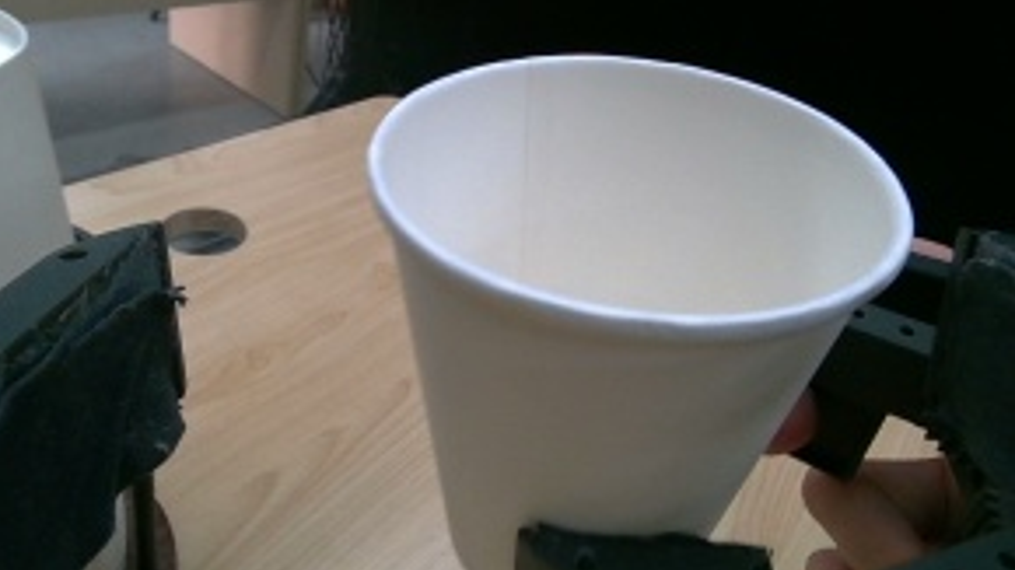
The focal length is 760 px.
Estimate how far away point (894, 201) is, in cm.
10.3
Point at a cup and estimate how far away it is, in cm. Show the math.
Position in the image: (649, 225)
Edges: (608, 59), (715, 526)
Size in pixels = sqrt((715 - 608)^2 + (526 - 59)^2) = 479 px
Physical size: about 8.4 cm
Depth = focal length * physical size / size in pixels = 760 * 8.4 / 479 = 13.3 cm
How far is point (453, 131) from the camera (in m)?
0.13
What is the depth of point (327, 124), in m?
0.60
